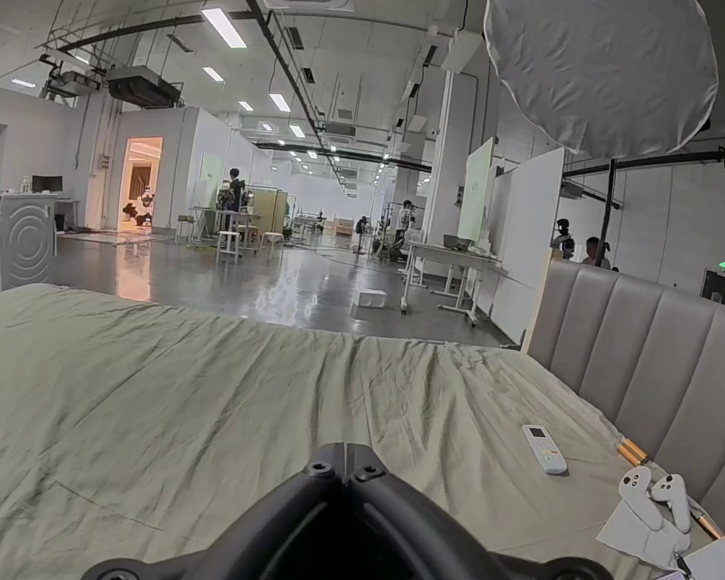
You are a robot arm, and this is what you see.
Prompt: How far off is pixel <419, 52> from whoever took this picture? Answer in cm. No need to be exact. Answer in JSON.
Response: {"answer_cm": 535}

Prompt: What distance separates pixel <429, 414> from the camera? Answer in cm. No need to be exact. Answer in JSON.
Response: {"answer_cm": 61}

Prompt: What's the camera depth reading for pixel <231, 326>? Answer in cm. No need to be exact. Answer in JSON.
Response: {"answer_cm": 91}

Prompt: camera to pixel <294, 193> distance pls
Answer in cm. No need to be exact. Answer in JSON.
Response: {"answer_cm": 710}

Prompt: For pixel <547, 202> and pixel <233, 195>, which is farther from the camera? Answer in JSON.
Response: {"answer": "pixel <233, 195>"}

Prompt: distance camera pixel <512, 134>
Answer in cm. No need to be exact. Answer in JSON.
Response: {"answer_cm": 598}

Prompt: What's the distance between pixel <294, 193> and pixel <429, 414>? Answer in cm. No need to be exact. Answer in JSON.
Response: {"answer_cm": 710}

